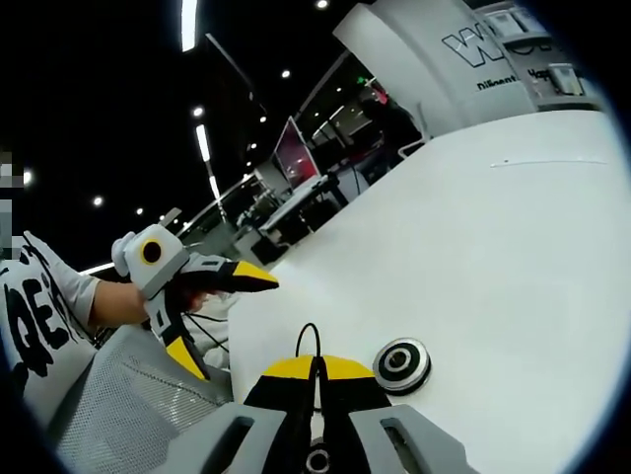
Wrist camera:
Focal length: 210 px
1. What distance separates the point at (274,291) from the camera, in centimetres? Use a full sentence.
The distance between the lens and the point at (274,291) is 42.6 cm.
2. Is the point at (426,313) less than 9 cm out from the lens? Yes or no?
No.
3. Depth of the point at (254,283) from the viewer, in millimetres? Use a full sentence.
Relative to the camera, the point at (254,283) sits at a depth of 195 mm.
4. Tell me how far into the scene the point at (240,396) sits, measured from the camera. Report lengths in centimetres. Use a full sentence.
The point at (240,396) has a depth from the camera of 20.2 cm.
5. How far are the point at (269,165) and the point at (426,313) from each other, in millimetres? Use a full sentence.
The point at (269,165) and the point at (426,313) are 4986 mm apart.
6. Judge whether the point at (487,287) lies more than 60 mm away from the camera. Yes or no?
Yes.
